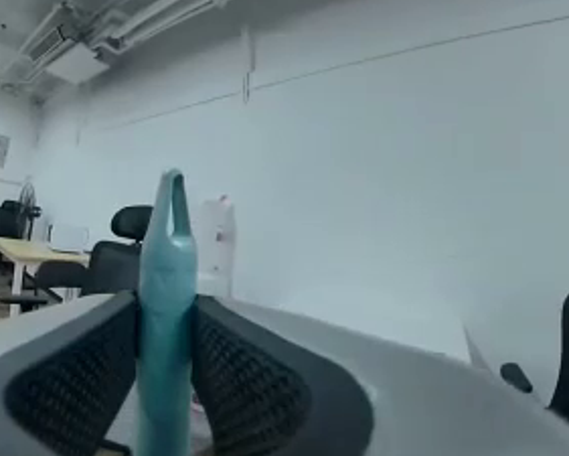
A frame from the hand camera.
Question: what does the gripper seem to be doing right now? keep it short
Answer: gripping an upright object

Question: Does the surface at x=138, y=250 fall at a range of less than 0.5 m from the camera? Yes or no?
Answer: no

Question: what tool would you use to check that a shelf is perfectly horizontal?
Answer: a spirit level

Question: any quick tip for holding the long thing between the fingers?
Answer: grip firmly, keep it upright

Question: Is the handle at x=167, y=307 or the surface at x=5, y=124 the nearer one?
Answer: the handle at x=167, y=307

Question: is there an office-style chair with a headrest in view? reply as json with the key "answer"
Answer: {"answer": "yes"}

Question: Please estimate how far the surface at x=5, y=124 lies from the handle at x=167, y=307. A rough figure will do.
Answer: 5.4 m

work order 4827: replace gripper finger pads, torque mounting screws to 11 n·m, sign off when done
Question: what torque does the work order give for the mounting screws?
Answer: 11 n·m

